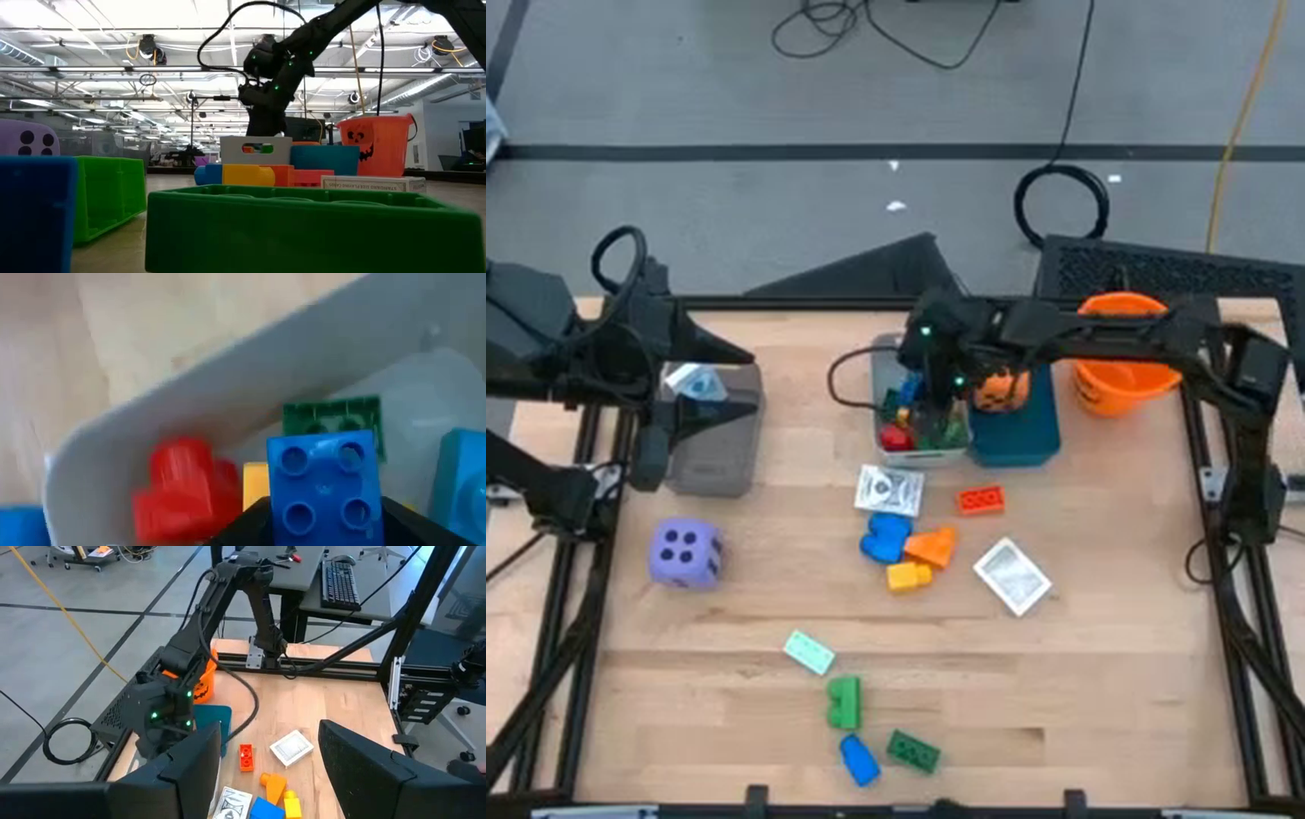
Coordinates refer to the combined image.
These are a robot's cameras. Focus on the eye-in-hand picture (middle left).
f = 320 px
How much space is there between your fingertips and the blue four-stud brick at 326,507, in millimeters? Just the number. 18
